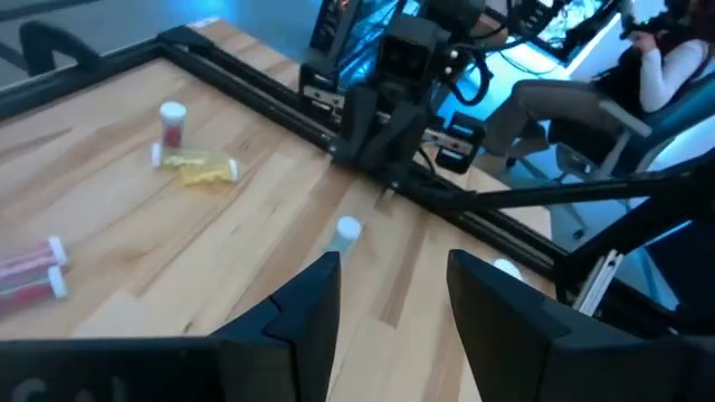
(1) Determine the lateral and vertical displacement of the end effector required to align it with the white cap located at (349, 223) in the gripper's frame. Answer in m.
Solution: The gripper should go 0.025 m left and 0.106 m down.
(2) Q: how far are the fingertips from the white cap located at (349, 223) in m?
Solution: That's about 0.304 m.
